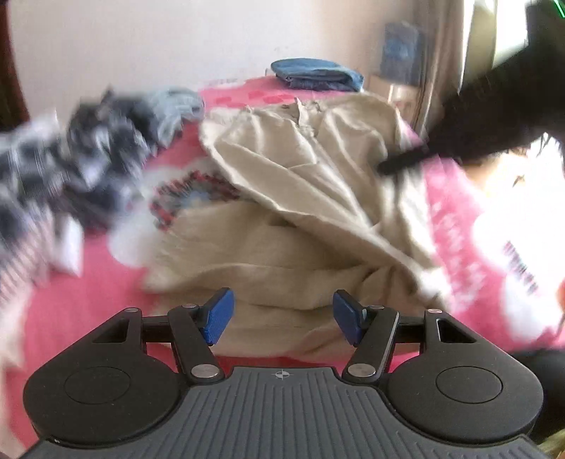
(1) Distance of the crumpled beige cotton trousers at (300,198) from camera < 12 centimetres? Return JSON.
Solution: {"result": false}
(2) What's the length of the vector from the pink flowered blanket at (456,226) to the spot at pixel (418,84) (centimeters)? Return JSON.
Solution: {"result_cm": 139.2}
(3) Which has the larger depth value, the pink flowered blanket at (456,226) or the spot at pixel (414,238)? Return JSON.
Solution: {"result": "pink flowered blanket at (456,226)"}
